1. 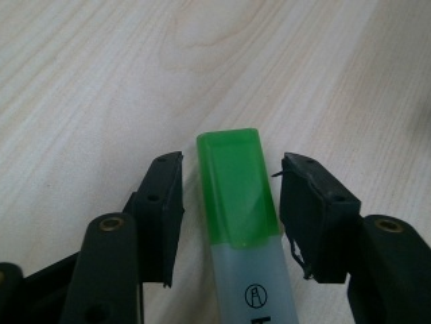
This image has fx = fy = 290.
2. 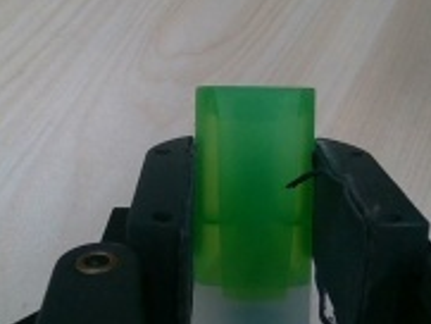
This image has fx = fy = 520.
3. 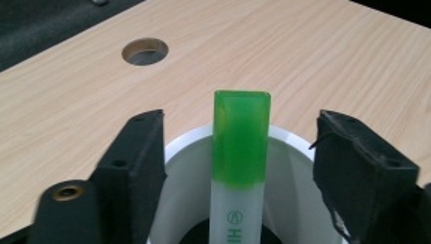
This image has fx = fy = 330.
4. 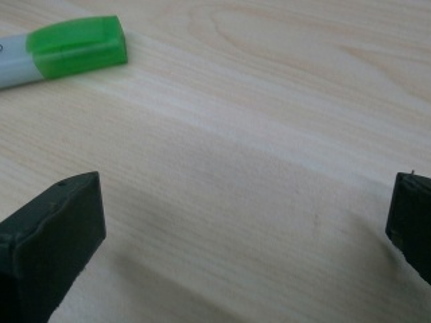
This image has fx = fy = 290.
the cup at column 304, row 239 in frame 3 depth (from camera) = 17.2cm.
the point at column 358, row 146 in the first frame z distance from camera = 12.7cm.
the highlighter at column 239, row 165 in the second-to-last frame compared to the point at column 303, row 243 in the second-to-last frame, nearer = The highlighter at column 239, row 165 in the second-to-last frame.
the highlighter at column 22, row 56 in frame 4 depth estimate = 13.2cm.
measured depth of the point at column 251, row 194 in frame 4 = 10.9cm.
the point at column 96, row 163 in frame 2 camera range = 18.0cm.
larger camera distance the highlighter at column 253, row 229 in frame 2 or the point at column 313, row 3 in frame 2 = The point at column 313, row 3 in frame 2.
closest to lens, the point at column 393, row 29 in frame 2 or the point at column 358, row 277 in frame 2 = The point at column 358, row 277 in frame 2.
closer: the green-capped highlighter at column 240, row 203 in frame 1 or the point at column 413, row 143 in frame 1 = The green-capped highlighter at column 240, row 203 in frame 1.
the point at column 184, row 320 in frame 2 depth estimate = 7.7cm.
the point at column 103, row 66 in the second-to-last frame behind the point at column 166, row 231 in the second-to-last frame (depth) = 16.0cm.
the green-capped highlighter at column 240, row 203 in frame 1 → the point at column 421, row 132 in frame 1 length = 9.3cm.
